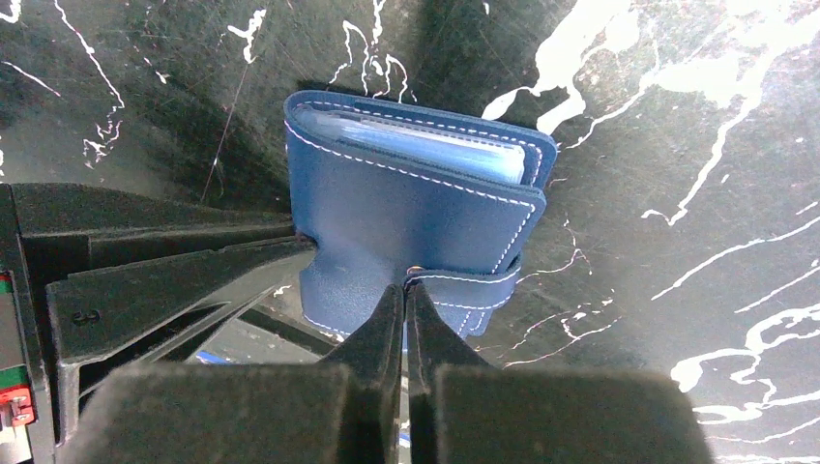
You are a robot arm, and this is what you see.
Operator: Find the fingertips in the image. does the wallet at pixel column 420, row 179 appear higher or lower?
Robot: higher
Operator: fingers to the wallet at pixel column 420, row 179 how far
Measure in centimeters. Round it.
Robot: ~5cm
